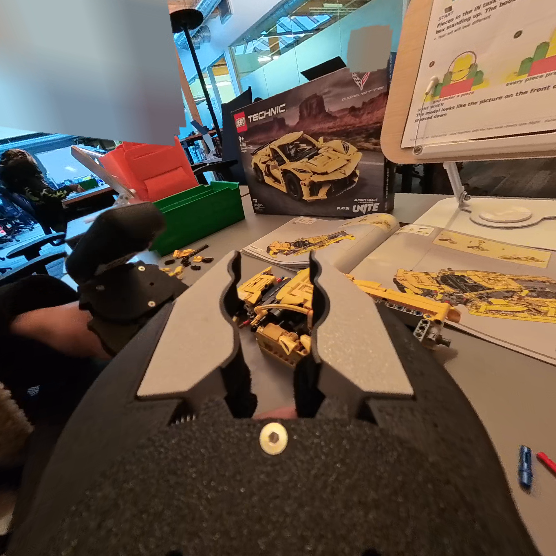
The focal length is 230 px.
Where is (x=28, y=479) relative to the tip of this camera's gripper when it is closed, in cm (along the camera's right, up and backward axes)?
(-20.0, -17.7, -3.5)

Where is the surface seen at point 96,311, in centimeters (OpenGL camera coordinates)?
(-14.9, -2.8, -19.1)

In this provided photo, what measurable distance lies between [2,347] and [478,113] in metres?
0.59

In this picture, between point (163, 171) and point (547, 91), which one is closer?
point (547, 91)

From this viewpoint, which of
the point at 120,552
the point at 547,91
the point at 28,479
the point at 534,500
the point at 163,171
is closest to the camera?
the point at 120,552

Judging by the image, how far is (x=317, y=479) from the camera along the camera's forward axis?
1.72 inches

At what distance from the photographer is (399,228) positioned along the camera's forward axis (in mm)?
420

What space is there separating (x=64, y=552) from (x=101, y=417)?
0.02 metres

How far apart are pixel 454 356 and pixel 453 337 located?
25 millimetres

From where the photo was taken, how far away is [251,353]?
277mm

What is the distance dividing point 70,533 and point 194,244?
635mm

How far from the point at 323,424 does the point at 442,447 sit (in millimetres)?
27

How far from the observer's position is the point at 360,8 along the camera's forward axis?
3303 mm

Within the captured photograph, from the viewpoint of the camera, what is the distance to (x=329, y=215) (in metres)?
0.56

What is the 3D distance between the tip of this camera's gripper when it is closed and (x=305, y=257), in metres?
0.25

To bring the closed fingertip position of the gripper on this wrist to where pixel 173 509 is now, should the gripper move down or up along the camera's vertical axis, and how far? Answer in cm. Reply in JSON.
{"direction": "down", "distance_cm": 5.5}

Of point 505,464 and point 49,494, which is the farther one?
point 505,464

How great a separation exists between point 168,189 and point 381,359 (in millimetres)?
1203

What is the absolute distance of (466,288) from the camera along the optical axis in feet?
0.91

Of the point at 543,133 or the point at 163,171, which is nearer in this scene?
the point at 543,133

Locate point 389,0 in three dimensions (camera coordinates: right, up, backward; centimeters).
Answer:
(145.8, 364.1, -306.3)

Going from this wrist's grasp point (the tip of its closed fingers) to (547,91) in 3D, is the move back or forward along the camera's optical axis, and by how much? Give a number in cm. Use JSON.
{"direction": "forward", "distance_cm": 9.4}

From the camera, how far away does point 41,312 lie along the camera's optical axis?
235 mm

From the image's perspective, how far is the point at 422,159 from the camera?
345 mm

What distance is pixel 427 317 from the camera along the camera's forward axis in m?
0.21

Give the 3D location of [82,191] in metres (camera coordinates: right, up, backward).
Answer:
(-2.430, 1.079, -2.902)

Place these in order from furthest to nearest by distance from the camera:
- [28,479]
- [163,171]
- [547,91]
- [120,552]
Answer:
[163,171], [547,91], [28,479], [120,552]
